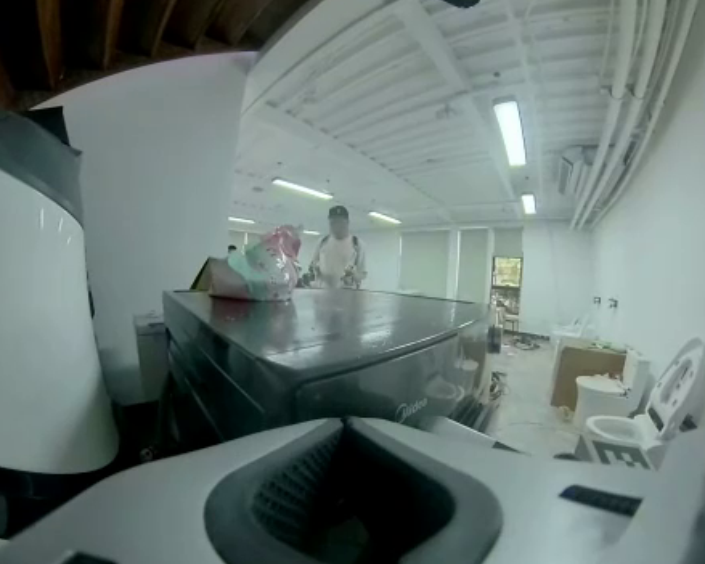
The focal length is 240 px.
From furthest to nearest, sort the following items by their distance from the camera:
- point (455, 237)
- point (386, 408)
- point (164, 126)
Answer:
point (455, 237) → point (164, 126) → point (386, 408)

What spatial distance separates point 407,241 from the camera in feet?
16.697

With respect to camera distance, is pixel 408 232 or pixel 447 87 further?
pixel 408 232

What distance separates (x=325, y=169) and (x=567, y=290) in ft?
15.491

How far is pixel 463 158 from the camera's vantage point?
2.852 m

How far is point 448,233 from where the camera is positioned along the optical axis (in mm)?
4655

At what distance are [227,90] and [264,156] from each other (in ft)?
6.702

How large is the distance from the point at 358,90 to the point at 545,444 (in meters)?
3.550

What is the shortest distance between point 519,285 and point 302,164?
4400 mm

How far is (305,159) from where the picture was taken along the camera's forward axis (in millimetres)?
3327

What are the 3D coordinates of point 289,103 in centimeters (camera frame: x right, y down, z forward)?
(-59.9, -177.8, 208.8)

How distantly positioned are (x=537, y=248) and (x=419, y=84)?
148.45 inches

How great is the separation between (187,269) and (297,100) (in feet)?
6.422

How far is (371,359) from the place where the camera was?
0.500 ft

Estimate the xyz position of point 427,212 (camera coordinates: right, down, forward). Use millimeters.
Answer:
(1507, -1390, 4706)

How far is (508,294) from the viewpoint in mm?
4287

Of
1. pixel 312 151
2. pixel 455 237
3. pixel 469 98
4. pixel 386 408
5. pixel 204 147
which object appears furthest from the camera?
pixel 455 237

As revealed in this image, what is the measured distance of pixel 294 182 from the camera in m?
3.917

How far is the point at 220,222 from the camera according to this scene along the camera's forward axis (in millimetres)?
1527

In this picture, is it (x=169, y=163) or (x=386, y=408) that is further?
(x=169, y=163)

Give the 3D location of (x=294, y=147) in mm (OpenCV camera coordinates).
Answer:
(-746, -1795, 2964)

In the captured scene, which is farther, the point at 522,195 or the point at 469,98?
the point at 522,195

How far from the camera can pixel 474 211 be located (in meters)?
4.367
